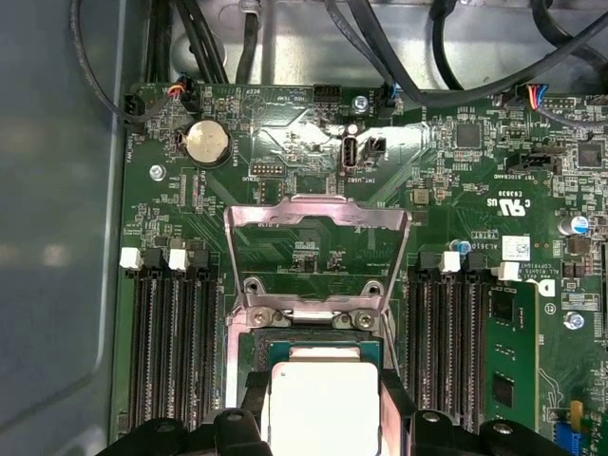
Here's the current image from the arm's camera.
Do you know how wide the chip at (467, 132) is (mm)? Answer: 12 mm
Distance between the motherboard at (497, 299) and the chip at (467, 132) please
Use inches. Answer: 3.1 in
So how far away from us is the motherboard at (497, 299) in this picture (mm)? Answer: 159 mm
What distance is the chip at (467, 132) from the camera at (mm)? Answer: 178 mm
